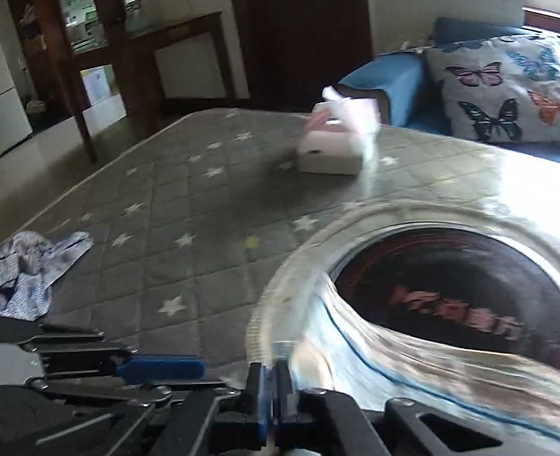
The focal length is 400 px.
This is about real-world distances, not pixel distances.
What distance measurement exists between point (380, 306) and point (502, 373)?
4.65 inches

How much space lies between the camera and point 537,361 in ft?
0.814

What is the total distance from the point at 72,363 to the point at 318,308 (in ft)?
0.654

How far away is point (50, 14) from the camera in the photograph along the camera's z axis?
10.707 feet

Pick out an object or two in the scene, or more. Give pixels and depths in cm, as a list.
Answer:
- striped cloth (428,366): 26.1 cm

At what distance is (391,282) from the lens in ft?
1.125

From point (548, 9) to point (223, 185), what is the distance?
2284 millimetres

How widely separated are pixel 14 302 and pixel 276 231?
28.5 centimetres

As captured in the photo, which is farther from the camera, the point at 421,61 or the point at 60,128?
the point at 60,128

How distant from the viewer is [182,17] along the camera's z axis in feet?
7.829

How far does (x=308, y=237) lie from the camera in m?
0.404

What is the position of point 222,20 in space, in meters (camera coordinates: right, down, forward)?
(-0.346, -1.330, 2.275)

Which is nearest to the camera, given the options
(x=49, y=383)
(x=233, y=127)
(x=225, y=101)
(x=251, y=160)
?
(x=49, y=383)

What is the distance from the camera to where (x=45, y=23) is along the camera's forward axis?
10.764 ft

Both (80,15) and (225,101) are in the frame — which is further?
(80,15)

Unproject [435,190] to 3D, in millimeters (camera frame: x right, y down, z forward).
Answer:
(183, -47, 448)

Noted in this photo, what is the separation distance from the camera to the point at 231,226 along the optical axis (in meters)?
0.439

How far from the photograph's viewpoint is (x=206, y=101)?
8.874 feet
